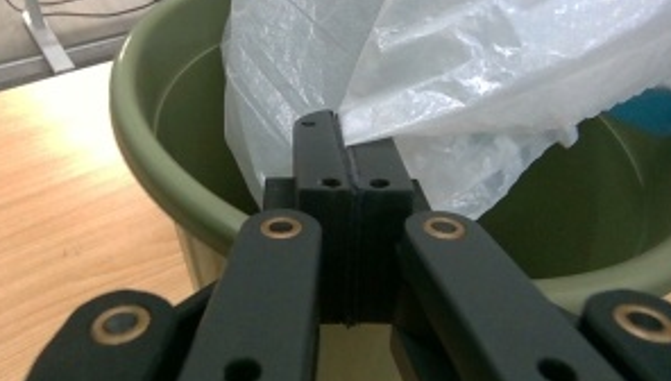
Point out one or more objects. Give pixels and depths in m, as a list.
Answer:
- bucket (155,157): 0.132 m
- bag (506,7): 0.125 m

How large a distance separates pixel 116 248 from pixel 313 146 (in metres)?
0.297

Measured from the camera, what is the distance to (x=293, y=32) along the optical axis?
0.159 metres

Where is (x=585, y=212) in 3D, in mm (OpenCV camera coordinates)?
(103, 9, 210)

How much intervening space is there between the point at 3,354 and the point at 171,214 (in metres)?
0.239

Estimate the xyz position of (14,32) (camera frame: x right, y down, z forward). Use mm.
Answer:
(-1179, -578, 1703)

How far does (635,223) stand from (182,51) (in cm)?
19.3

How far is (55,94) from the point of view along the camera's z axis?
471mm

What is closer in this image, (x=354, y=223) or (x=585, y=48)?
(x=354, y=223)

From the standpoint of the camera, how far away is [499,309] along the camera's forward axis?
2.50 inches

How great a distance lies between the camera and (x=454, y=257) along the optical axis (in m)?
0.072

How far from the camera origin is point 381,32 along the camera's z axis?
0.423 feet

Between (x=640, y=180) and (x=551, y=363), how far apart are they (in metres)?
0.163

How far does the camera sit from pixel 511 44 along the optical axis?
0.122 metres

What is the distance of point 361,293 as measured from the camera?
3.74 inches

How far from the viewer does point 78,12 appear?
1.881 m

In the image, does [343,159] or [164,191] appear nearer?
[343,159]

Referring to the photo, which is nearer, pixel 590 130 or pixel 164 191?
pixel 164 191
